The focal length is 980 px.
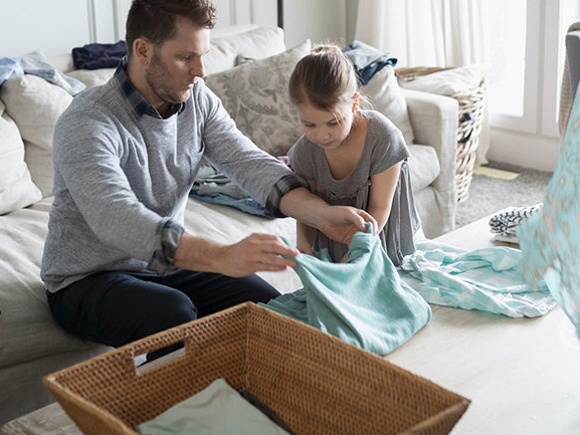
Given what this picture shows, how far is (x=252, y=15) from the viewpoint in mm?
4345

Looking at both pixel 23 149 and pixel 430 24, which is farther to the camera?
pixel 430 24

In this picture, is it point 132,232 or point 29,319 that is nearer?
point 132,232

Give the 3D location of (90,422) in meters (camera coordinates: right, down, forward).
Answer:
(-0.26, 0.26, 1.28)

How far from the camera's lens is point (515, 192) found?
4.01 m

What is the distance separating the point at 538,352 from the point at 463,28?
2717mm

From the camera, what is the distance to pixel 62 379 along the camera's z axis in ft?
4.55

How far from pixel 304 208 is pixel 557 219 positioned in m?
0.66

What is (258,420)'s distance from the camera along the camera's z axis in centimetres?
147

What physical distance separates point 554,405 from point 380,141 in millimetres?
768

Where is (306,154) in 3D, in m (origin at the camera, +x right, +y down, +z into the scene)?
(0.04, -0.14, 2.24)

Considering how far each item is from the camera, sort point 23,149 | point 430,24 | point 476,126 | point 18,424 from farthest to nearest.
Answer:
point 430,24 > point 476,126 > point 23,149 > point 18,424

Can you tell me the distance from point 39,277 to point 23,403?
0.30m

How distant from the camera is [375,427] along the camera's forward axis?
55.4 inches

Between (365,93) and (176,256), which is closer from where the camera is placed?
(176,256)

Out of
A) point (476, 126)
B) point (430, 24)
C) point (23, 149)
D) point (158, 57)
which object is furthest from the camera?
point (430, 24)

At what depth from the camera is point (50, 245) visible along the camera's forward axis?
2.15m

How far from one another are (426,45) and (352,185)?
7.94 feet

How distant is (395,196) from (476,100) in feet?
4.43

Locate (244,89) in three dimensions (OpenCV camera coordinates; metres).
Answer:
(-0.14, -0.41, 3.15)

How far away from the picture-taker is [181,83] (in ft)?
6.74

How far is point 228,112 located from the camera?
3.13 metres

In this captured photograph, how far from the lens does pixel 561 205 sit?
1580 millimetres
